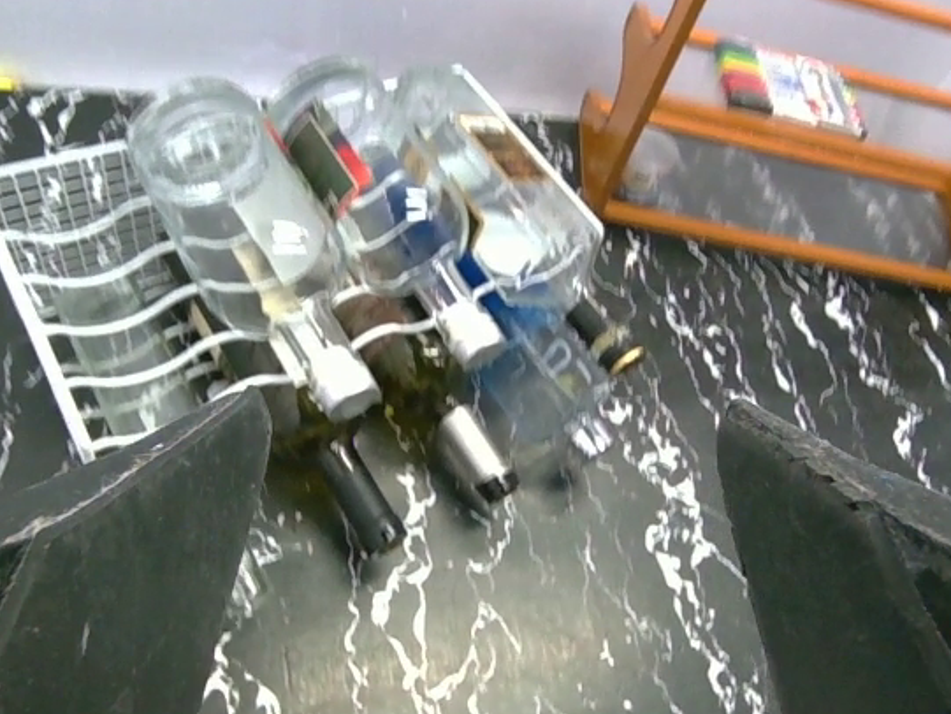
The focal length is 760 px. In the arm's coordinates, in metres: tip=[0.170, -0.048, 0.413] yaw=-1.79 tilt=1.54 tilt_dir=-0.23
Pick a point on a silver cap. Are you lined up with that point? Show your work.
Silver cap: at (468, 329)
Spot straight below the gripper: below the image
Gap right in the image ~ 0.048 m
Gap up in the image ~ 0.207 m
Image right, in the arm's axes = (cos(yaw), sin(yaw)) = (cos(-1.79), sin(-1.79)) = (-0.217, -0.976)
Image up, in the arm's axes = (-sin(yaw), cos(yaw)) = (0.976, -0.217)
Move = gap right * image right + gap up * image up = 0.048 * (-0.217, -0.976) + 0.207 * (0.976, -0.217) = (0.192, -0.092) m
New position = tip + move = (0.170, -0.048) + (0.192, -0.092) = (0.362, -0.140) m
Distance to move = sqrt(0.192**2 + (-0.092)**2) = 0.213 m
Lined up (within 0.02 m)? 0.213 >= 0.02, so no
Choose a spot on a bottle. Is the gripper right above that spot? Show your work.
Bottle: at (246, 224)
Spot straight below the gripper: below the image
Gap right in the image ~ -0.093 m
Gap up in the image ~ 0.238 m
Image right, in the arm's axes = (cos(yaw), sin(yaw)) = (cos(-1.79), sin(-1.79)) = (-0.217, -0.976)
Image up, in the arm's axes = (-sin(yaw), cos(yaw)) = (0.976, -0.217)
Move = gap right * image right + gap up * image up = -0.093 * (-0.217, -0.976) + 0.238 * (0.976, -0.217) = (0.252, 0.039) m
New position = tip + move = (0.170, -0.048) + (0.252, 0.039) = (0.422, -0.009) m
Distance to move = sqrt(0.252**2 + 0.039**2) = 0.255 m
Lined up (within 0.02 m)? 0.255 >= 0.02, so no
